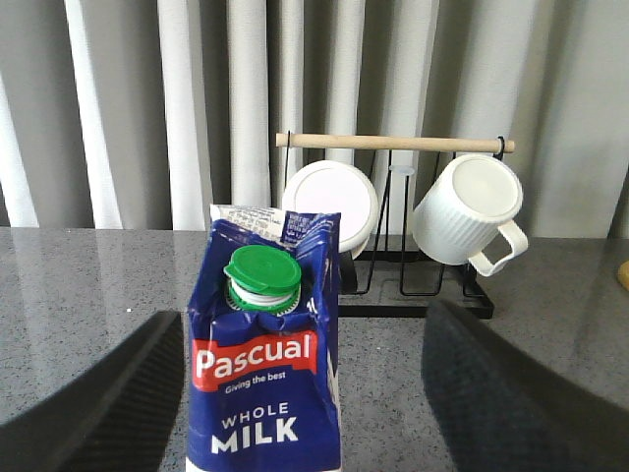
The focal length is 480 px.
farther from camera: the surface at (x=201, y=199) or the surface at (x=419, y=398)?
A: the surface at (x=419, y=398)
B: the surface at (x=201, y=199)
B
How far is the surface at (x=208, y=104) to the surface at (x=211, y=392)?
A: 49.8 centimetres
B: 6.6 centimetres
C: 25.4 centimetres
D: 13.0 centimetres
A
If I'm looking through this camera, how far away is the surface at (x=46, y=328)?
A: 46.2 centimetres
B: 10.5 centimetres
C: 22.0 centimetres
A
Compute the depth of the surface at (x=86, y=202) in camera coordinates.
A: 69.8 centimetres
B: 128.9 centimetres
A
hey which is further back, the surface at (x=312, y=97) or the surface at (x=211, y=392)
A: the surface at (x=211, y=392)
B: the surface at (x=312, y=97)
B
how far the surface at (x=419, y=398) from the surface at (x=312, y=97)
A: 18.2 centimetres
B: 39.3 centimetres
B
Checking: how far is the surface at (x=208, y=104) from my camera right now?
A: 62.4 centimetres
B: 109.2 centimetres
A
What's the length of the vector from the surface at (x=86, y=202) to the surface at (x=46, y=328)?
A: 14.2 centimetres
B: 27.8 centimetres
B
